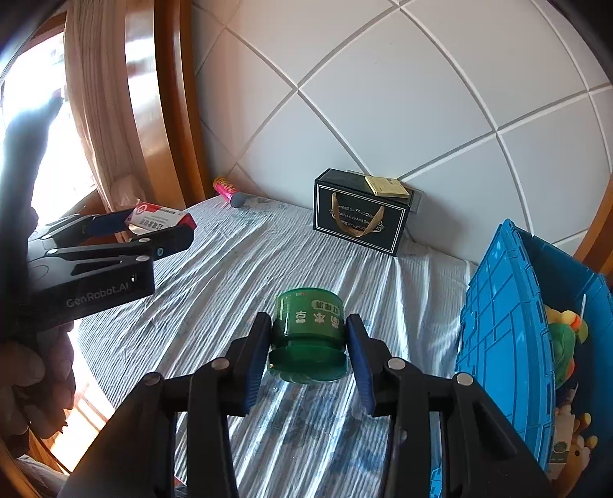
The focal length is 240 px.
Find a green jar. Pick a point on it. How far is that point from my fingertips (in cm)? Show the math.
Where the fingertips would meet: at (308, 324), depth ≈ 12.9 cm
Green jar: at (307, 353), depth ≈ 10.3 cm
Forward = object depth - fingertip depth = 10.3 - 12.9 = -2.6 cm
Right of the fingertips ≈ 0.0 cm
Down from the fingertips ≈ 0.7 cm
Total distance = √(forward² + right² + down²) = √((-2.6)² + 0.0² + 0.7²) = 2.7 cm
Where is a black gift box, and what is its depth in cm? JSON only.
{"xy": [373, 222], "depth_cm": 62.6}
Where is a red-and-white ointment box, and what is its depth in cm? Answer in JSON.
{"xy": [148, 217], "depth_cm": 15.9}
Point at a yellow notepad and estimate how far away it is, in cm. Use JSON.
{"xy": [384, 187], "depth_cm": 60.7}
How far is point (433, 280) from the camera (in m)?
0.617
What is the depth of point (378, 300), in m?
0.576
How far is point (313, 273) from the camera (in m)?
0.645
